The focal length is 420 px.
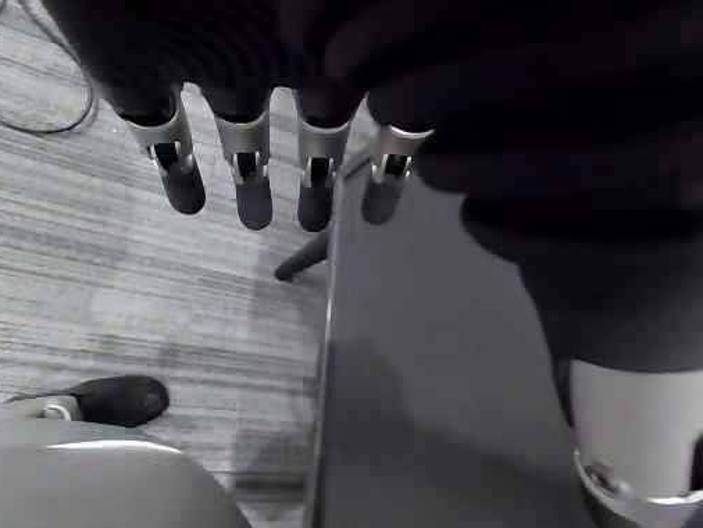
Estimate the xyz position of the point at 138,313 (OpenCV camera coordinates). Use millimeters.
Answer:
(-293, 68, 558)

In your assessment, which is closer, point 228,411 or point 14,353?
point 14,353

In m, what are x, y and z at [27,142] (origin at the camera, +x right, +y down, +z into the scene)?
(-0.416, -0.155, 0.523)

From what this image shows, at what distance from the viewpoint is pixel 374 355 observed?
1.084 ft

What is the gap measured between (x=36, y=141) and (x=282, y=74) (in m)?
0.61

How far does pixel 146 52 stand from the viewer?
6.8 cm

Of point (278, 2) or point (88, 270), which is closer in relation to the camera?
point (278, 2)

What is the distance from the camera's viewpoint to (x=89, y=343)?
1.716ft

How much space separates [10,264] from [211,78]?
572mm

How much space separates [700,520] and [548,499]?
5.9 centimetres

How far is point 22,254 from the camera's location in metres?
0.50

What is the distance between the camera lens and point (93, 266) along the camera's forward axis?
0.54m

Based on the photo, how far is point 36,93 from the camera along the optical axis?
0.54 meters

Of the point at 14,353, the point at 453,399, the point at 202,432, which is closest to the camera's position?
the point at 453,399

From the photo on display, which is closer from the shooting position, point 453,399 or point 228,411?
point 453,399

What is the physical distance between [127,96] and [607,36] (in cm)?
8.3

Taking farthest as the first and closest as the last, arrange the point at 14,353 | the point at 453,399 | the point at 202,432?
1. the point at 202,432
2. the point at 14,353
3. the point at 453,399

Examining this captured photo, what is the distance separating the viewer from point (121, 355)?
540mm

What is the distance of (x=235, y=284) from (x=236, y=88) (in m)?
0.58

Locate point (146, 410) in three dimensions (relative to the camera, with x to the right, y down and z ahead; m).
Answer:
(-0.259, 0.185, 0.510)

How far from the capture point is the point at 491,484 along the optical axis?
0.702 feet

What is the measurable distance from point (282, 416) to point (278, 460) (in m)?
0.07

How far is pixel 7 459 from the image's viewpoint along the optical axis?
112 millimetres
